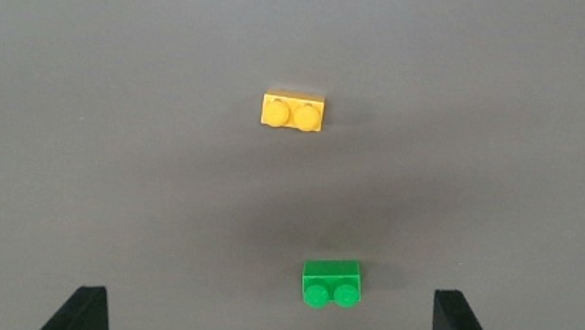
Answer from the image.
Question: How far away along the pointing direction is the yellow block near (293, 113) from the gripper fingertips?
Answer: 40.1 cm

